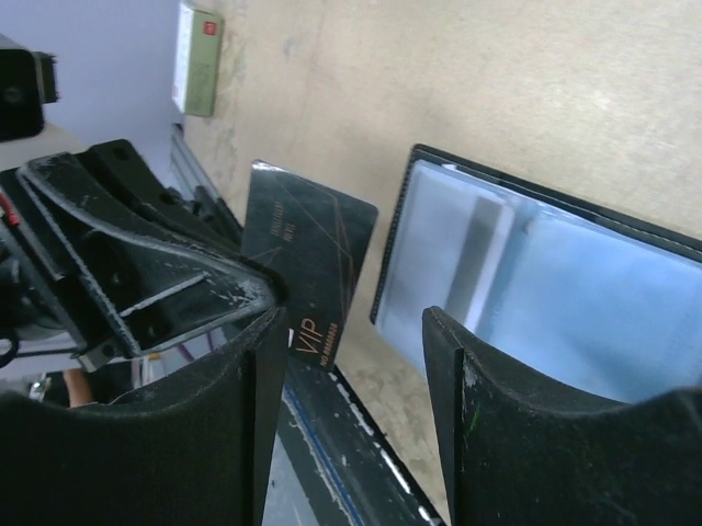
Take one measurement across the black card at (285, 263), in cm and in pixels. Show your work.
Physical span ≈ 5.3 cm
Edge pixels: (241, 250), (356, 284)
Apparent span = √((356 − 241)² + (284 − 250)²) = 120 px
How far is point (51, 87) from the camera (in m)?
0.206
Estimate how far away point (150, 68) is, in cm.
62.0
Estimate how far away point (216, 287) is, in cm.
18.9
